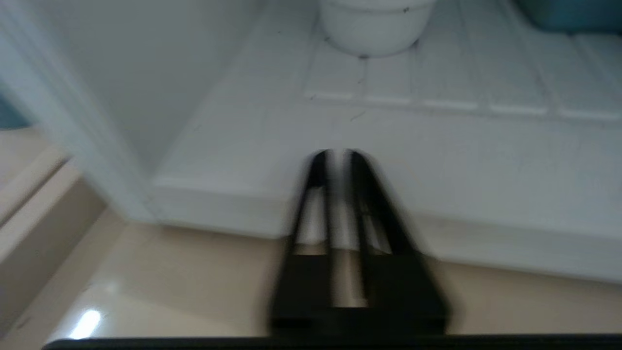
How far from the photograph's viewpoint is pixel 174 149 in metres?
0.148

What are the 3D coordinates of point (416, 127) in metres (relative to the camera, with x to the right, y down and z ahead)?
(0.049, -0.022, 0.149)

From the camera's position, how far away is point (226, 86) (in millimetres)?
174

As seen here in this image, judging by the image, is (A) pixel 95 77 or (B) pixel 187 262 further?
(B) pixel 187 262

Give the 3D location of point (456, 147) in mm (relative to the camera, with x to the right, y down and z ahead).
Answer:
(64, -12, 141)

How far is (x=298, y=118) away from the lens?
6.08 inches

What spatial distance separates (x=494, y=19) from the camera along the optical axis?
8.10 inches

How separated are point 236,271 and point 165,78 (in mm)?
95

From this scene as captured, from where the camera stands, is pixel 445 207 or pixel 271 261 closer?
pixel 445 207

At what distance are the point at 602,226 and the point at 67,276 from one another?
0.235m

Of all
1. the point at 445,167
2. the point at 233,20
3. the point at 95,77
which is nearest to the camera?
the point at 95,77

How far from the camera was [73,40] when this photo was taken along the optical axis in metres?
0.099

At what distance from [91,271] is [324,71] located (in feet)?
0.521

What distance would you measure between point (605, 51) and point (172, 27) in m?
0.238

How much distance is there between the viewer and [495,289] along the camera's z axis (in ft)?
0.456

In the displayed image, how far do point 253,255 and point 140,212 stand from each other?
57 mm

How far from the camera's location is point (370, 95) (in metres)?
0.163

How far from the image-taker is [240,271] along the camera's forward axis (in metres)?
0.151

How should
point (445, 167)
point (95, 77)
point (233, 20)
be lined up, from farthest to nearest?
point (233, 20)
point (445, 167)
point (95, 77)

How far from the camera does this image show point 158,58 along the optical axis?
0.437 feet

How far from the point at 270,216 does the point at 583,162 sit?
5.34 inches

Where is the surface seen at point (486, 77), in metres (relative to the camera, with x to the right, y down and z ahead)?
(0.094, -0.053, 0.171)

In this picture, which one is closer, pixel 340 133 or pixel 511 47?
pixel 340 133
